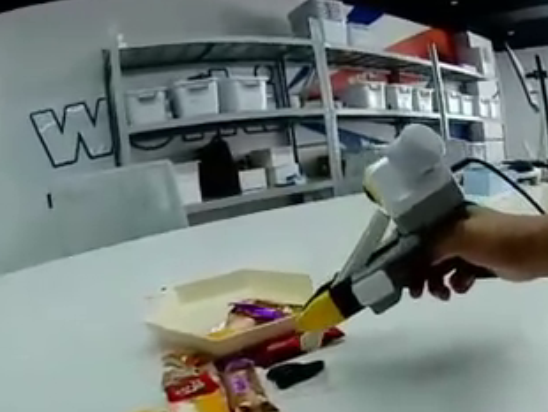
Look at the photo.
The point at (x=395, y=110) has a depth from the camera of 3252 millimetres.
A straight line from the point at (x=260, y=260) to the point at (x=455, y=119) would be 3864 millimetres long.
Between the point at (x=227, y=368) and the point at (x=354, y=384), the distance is 117 millimetres.
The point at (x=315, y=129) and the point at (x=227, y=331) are 3128 millimetres apart.
